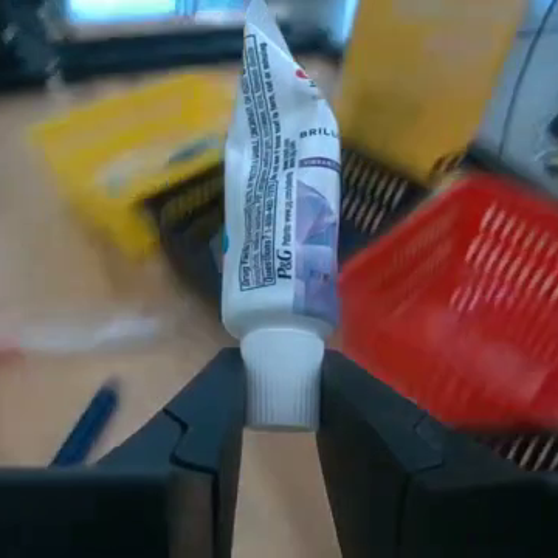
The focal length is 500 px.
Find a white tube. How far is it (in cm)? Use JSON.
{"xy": [282, 141], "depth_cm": 11.0}
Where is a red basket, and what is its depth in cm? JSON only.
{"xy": [493, 295], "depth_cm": 31.5}
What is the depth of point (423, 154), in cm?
35.0
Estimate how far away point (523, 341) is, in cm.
28.8
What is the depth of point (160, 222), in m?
0.28
